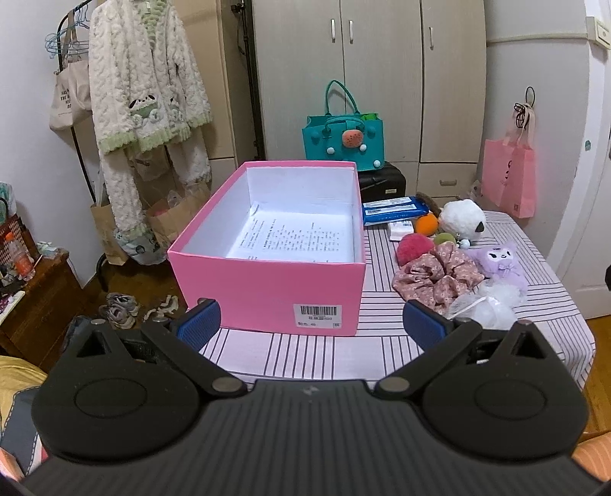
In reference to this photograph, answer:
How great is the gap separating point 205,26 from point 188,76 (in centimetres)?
27.6

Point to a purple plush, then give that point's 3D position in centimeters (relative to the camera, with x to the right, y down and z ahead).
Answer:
(496,262), at (27.1, 3.8, 34.4)

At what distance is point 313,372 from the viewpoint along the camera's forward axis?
266 mm

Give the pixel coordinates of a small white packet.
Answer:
(400, 229)

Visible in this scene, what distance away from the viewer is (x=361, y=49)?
0.945 m

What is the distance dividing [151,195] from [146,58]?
0.753 m

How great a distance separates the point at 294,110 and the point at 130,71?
659mm

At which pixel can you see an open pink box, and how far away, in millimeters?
[267, 282], 265 millimeters

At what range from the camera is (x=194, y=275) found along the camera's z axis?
276 millimetres

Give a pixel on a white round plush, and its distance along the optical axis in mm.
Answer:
(460, 221), 411 mm

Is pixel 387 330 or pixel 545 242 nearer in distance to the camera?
pixel 387 330

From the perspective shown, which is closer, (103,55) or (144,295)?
(103,55)

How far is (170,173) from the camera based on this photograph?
127.9 centimetres

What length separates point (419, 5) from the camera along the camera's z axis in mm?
819

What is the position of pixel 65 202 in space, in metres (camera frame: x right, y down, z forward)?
(-1.183, -0.164, 1.002)

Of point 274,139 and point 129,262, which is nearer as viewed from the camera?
point 274,139

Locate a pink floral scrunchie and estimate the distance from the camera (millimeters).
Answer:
(435,278), 347 millimeters

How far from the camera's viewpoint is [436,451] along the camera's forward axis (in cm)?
3.3

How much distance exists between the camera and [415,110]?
3.546ft

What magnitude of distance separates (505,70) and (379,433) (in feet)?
4.540

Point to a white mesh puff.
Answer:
(485, 305)

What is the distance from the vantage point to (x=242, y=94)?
4.056 ft

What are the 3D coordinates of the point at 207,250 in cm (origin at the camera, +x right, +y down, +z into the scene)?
(-13.3, 2.0, 36.1)
